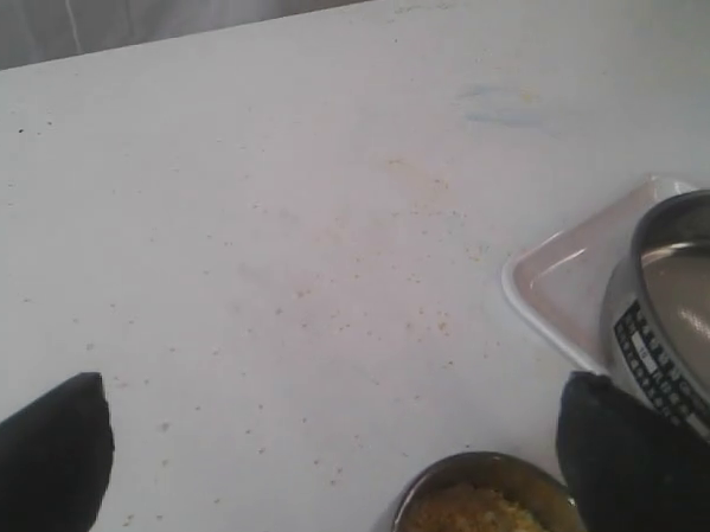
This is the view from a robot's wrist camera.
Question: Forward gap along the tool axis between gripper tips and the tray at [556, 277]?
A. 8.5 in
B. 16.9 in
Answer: A

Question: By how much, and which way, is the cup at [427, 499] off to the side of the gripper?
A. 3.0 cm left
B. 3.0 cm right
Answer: B

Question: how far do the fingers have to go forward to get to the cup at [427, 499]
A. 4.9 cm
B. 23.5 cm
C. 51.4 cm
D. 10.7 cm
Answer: A

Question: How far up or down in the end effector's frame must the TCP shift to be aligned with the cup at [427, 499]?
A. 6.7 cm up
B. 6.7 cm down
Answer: B

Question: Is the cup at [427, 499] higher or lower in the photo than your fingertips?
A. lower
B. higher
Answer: A

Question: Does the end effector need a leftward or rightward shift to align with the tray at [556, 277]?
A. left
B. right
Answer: B

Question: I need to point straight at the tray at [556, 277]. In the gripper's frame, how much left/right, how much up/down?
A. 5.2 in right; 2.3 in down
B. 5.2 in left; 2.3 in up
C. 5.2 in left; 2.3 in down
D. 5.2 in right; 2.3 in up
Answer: A

